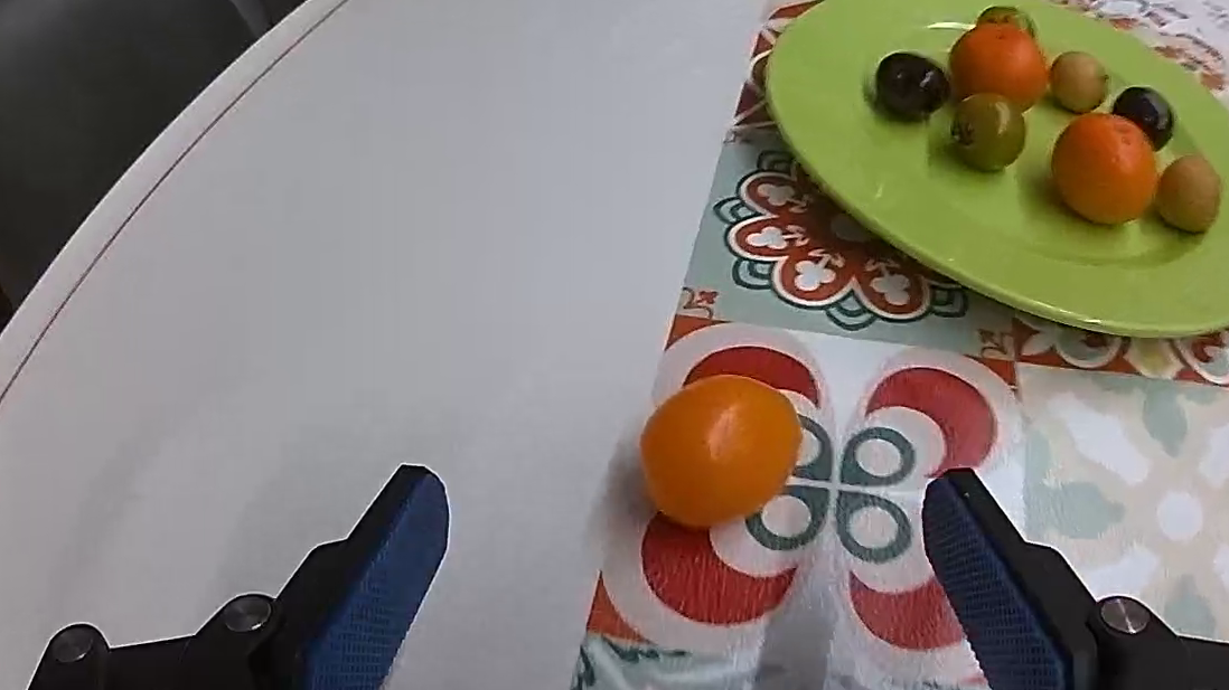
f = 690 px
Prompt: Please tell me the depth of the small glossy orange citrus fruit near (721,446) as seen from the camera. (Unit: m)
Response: 0.137 m

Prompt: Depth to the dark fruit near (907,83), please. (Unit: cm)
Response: 23.4 cm

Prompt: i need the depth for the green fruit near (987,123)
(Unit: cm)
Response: 21.3 cm

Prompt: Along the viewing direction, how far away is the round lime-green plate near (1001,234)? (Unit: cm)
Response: 20.2 cm

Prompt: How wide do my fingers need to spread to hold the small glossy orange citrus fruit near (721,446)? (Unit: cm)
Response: 3.6 cm

